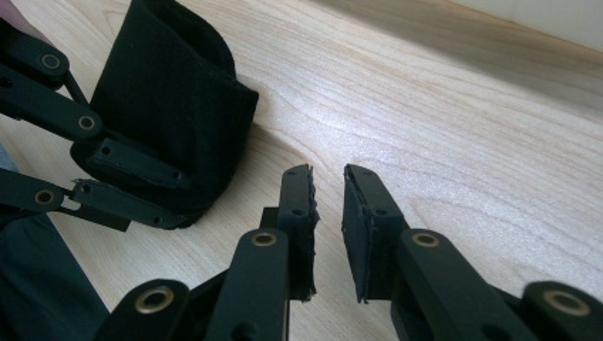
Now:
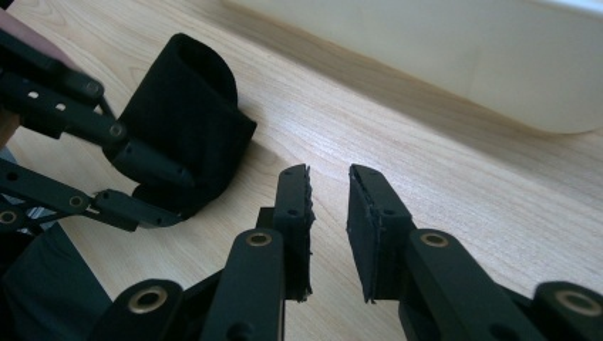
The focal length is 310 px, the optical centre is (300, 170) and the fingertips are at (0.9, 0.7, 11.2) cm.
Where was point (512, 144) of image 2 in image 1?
[571, 77]
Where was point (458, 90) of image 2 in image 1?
[499, 10]
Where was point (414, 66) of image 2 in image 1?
out of view
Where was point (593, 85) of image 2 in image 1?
out of view
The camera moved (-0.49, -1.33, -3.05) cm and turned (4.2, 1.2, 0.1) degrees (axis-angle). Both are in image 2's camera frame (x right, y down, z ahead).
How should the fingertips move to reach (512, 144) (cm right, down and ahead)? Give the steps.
Same point in image 1: (571, 77)
Lens distortion: small
Without the rotation = (571, 77) rotated by (-4.2, -1.2, -0.1) degrees = (555, 102)
Parallax in x = 555 − 512 = 43 px
Pixels from centre = 555 − 300 = 255 px
Depth = (focal length × move right − pixels from centre × move ahead) ÷ parallax = (310 × (-0.49) − 255 × (-3.05)) ÷ 43 = (-151.9 − (-777.75)) ÷ 43 = 625.85 ÷ 43 = 14.6 cm
Right of the camera = (x − centre x) × depth ÷ focal length = (512 − 300) × 14.6 ÷ 310 = 10.0 cm
Down from the camera = (y − centre y) × depth ÷ focal length = (144 − 170) × 14.6 ÷ 310 = -1.2 cm
From the fingertips = (right, down, depth) − fingertips = (10.0, -1.2, 14.6) − (0.9, 0.7, 11.2) = (9.1, -1.9, 3.4) cm
Is that point where the fingertips would close? no
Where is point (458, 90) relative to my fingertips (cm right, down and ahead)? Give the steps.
Same point in image 1: (499, 10)
Lens distortion: small
Without the rotation = (499, 10) rotated by (-4.2, -1.2, -0.1) degrees = (483, 39)
Parallax in y = 39 − 90 = -51 px
Pixels from centre = 39 − 170 = -131 px
Depth = (focal length × move down − pixels from centre × move ahead) ÷ parallax = (310 × (-1.33) − (-131) × (-3.05)) ÷ (-51) = (-412.3 − 399.55) ÷ (-51) = -811.85 ÷ (-51) = 15.9 cm
Right of the camera = (x − centre x) × depth ÷ focal length = (458 − 300) × 15.9 ÷ 310 = 8.1 cm
Down from the camera = (y − centre y) × depth ÷ focal length = (90 − 170) × 15.9 ÷ 310 = -4.1 cm
From the fingertips = (right, down, depth) − fingertips = (8.1, -4.1, 15.9) − (0.9, 0.7, 11.2) = (7.2, -4.8, 4.7) cm
Is that point where the fingertips would close? no
